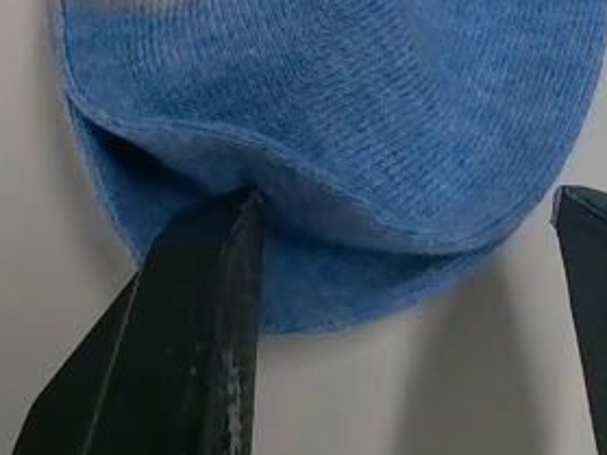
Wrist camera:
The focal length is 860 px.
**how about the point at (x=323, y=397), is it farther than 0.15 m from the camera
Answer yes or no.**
No.

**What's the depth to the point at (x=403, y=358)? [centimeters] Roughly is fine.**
About 11 cm.

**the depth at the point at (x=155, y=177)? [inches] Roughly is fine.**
About 4 in.

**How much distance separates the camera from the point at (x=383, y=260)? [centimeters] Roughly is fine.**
About 10 cm.

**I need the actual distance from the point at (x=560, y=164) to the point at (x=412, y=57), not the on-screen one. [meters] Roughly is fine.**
About 0.02 m.

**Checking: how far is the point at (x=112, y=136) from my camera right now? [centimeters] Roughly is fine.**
About 10 cm.

